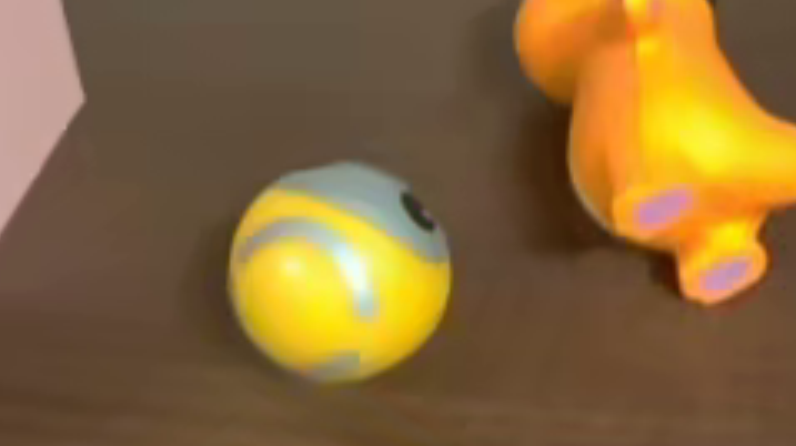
I need the width of the yellow ball. Answer in centimetres. Leave out the unit. 5.7
How far away does the orange dinosaur sit from the point where this was shot? Answer in centimetres. Leave out the unit. 30.7
